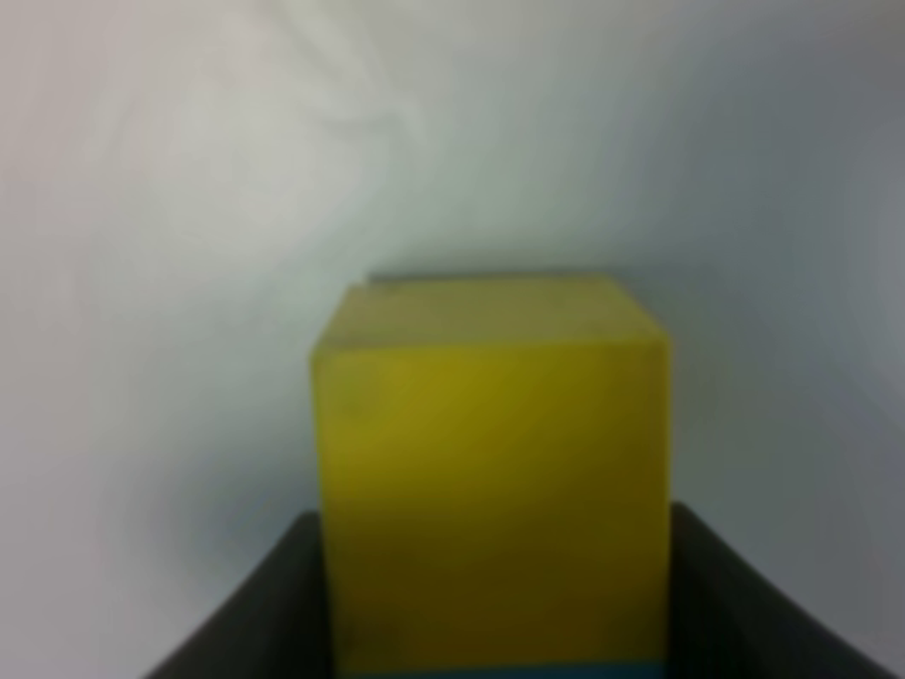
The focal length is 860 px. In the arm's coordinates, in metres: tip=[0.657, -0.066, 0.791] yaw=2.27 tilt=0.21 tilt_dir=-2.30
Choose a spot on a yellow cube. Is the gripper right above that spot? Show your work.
Yellow cube: at (494, 468)
Spot straight below the gripper: (473, 555)
Gap right in the image ≈ 0.001 m
Gap up in the image ≈ 0.017 m
Image right, in the arm's axes = (cos(yaw), sin(yaw)) = (cos(2.27), sin(2.27)) = (-0.644, 0.765)
Image up, in the arm's axes = (-sin(yaw), cos(yaw)) = (-0.765, -0.644)
Move = gap right · image right + gap up · image up = 0.001 · (-0.644, 0.765) + 0.017 · (-0.765, -0.644) = (-0.014, -0.010) m
Goal = tip + move = (0.657, -0.066) + (-0.014, -0.010) = (0.643, -0.076) m
Distance to move = √((-0.014)² + (-0.010)²) = 0.017 m
Lined up (within 0.02 m)? 0.017 < 0.02, so yes
